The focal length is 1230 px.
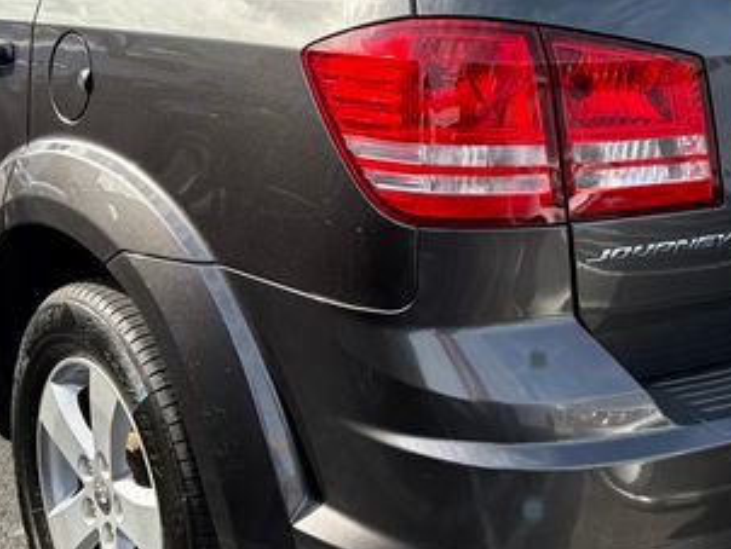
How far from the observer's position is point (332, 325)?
5.80 feet

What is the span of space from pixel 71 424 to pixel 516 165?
111cm

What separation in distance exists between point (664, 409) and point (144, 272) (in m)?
0.86

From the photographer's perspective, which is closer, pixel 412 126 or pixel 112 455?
pixel 412 126

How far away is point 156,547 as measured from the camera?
219cm

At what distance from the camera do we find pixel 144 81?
2060mm

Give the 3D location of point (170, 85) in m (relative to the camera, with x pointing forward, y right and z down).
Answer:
(2.00, -0.31, -0.30)

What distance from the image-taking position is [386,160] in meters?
1.70

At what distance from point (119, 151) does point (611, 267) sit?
0.87 metres

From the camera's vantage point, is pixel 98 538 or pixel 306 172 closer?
pixel 306 172

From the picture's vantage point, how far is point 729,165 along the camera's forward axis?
1803mm

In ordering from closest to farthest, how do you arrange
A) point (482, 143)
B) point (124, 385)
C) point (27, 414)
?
point (482, 143) < point (124, 385) < point (27, 414)

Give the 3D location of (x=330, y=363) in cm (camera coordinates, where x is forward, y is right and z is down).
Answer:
(179, -5, 13)

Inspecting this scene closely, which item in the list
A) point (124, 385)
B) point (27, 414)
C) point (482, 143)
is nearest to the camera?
point (482, 143)

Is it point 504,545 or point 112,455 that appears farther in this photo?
point 112,455

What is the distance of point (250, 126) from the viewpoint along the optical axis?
1.85 metres

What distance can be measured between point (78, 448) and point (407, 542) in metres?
0.85

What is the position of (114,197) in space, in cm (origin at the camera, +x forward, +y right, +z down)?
(210, -42, -13)

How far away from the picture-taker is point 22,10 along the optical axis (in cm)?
240

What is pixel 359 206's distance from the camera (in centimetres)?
172

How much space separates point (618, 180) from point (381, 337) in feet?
1.31

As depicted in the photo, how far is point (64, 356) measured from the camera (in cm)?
233

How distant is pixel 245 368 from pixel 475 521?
425 millimetres
